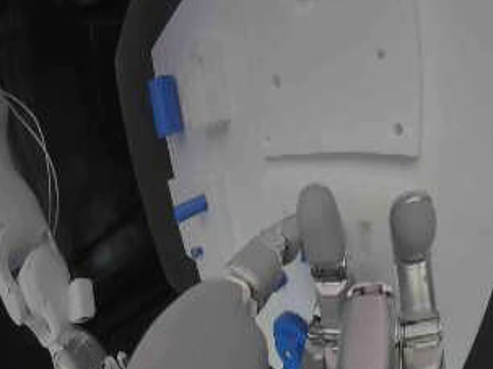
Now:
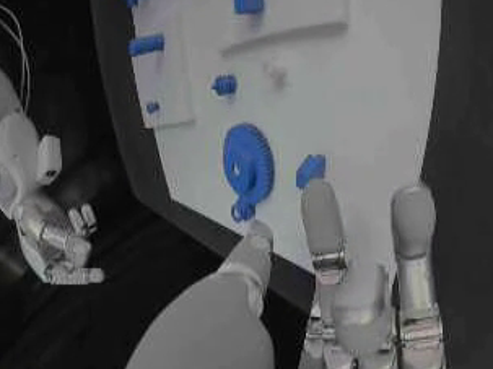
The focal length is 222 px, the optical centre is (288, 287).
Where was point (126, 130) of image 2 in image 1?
[160, 234]
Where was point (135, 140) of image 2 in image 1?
[171, 249]
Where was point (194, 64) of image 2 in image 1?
[240, 238]
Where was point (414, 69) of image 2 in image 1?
[464, 340]
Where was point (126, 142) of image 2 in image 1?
[160, 243]
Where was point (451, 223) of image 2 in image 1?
out of view
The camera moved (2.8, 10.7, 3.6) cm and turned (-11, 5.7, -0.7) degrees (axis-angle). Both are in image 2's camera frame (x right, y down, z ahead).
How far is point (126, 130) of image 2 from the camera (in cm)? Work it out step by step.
Match in image 1: (160, 234)
Lens distortion: too large to triangulate
Depth ≈ 41.6 cm
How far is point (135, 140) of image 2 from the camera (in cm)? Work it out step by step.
Match in image 1: (171, 249)
Lens distortion: too large to triangulate
Depth ≈ 39.9 cm
